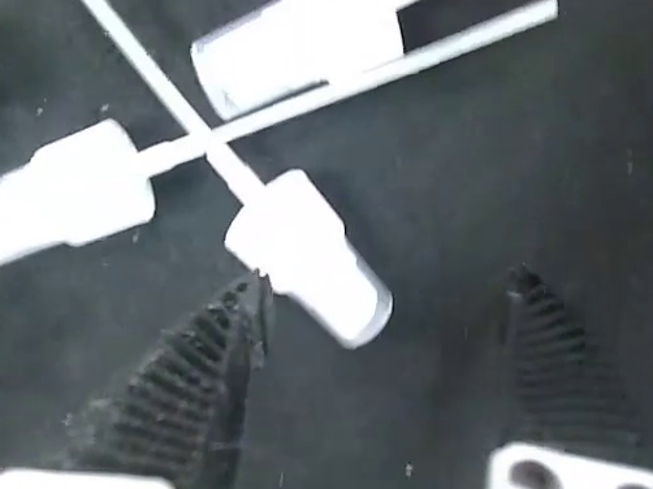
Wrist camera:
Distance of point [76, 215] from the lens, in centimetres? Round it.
About 13 centimetres.

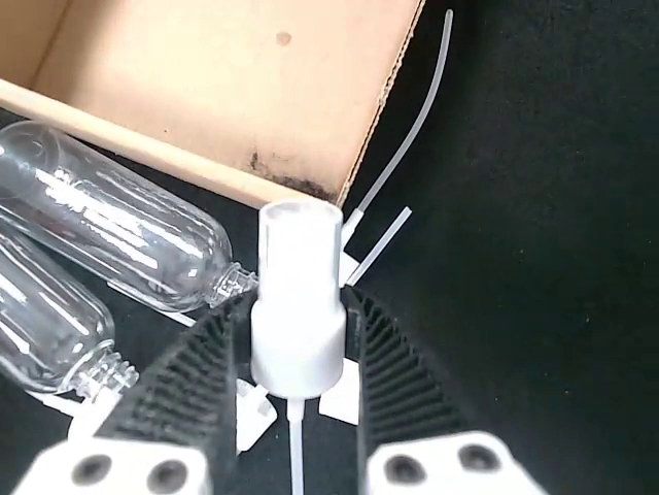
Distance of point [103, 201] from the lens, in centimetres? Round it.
About 17 centimetres.

